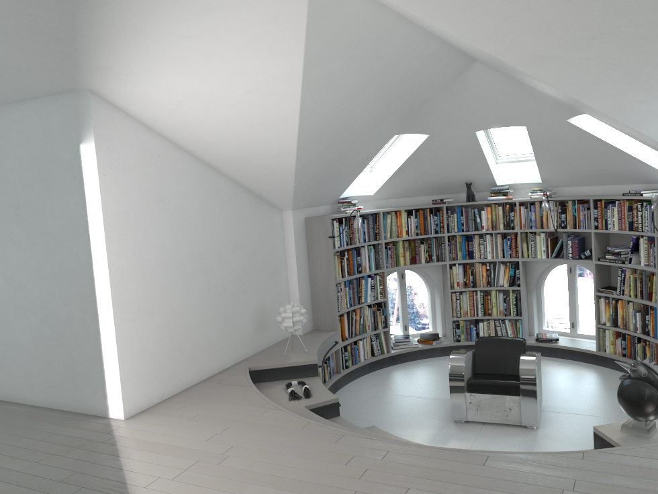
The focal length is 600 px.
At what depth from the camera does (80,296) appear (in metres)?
4.86

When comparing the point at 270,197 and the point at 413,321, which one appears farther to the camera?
the point at 413,321

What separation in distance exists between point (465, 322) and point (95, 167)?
209 inches

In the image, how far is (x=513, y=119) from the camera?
6.63 m

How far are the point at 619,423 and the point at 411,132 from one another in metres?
3.66

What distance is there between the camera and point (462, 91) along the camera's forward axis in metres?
6.30

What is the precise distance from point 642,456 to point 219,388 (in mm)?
3389

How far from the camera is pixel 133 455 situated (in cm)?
415

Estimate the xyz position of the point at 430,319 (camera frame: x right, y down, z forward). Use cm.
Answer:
(288, 207, 1703)

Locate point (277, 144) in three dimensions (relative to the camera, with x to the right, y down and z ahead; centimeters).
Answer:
(-44, -89, 512)

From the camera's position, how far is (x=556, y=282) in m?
28.6

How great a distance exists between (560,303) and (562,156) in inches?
926

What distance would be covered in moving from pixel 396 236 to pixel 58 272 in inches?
168

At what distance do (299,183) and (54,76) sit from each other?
8.20ft

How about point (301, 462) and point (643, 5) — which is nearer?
point (643, 5)

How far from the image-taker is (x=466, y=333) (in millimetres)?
8090

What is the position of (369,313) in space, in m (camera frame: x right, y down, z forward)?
(0.52, 0.85, 7.66)

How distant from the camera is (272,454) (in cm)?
399

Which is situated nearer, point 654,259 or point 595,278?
point 654,259

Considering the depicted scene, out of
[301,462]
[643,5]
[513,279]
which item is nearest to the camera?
[643,5]

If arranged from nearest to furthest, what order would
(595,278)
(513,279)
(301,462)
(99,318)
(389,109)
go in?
1. (301,462)
2. (99,318)
3. (389,109)
4. (595,278)
5. (513,279)

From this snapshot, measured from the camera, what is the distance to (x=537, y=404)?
5591 millimetres

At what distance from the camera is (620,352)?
700 cm
